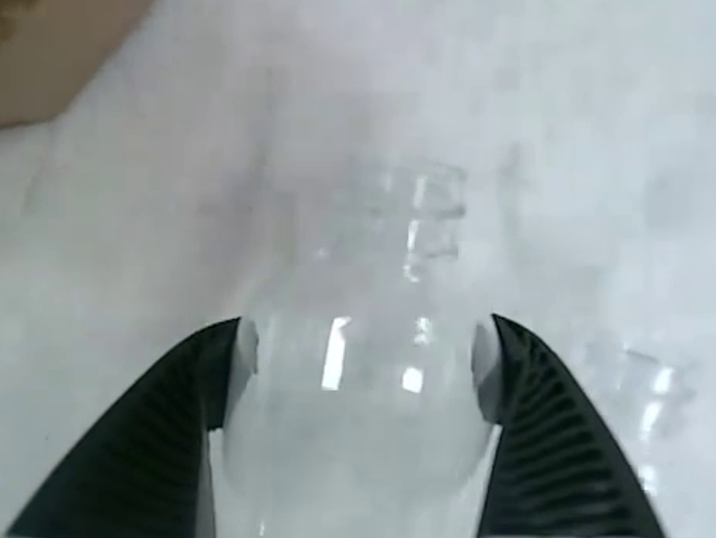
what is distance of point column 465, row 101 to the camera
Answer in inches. It's 5.3 inches away.
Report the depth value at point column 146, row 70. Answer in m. 0.130 metres or so.
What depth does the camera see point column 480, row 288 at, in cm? Approximately 14.3 centimetres.
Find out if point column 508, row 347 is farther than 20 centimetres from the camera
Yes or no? no
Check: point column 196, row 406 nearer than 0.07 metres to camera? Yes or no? no
